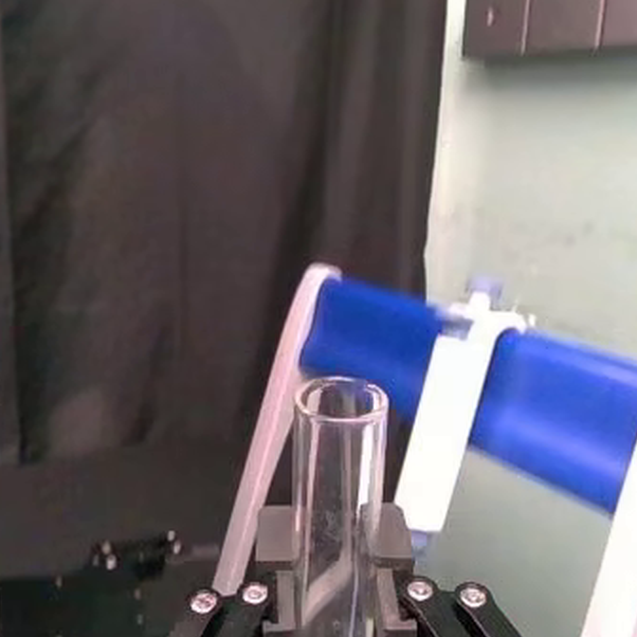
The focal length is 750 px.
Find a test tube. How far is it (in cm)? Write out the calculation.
Position in the image: (336, 482)
Edge pixels: (295, 529), (375, 530)
Span in pixels = √((375 − 295)² + (530 − 529)²) = 80 px
Physical span ≈ 1.5 cm
Distance = focal length × physical span / span in pixels = 750 × 1.5 / 80 = 14.1 cm
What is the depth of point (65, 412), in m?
0.84
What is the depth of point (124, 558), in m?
0.43
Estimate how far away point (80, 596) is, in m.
0.40
